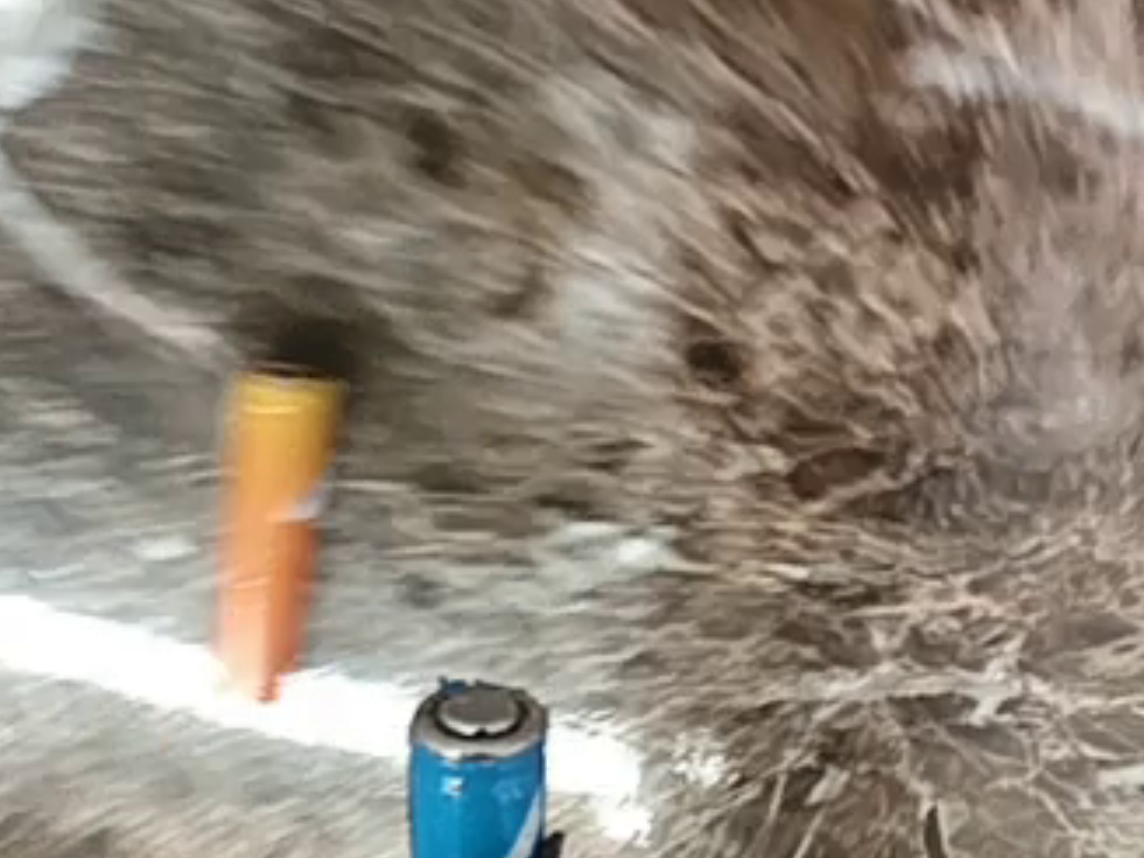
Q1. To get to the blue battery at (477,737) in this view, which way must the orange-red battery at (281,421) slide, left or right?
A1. Right.

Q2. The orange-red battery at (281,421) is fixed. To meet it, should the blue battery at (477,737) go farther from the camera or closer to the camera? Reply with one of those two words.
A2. Farther.

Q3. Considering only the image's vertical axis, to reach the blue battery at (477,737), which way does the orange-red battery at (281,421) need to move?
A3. Down.

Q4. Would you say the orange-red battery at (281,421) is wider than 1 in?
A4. No.

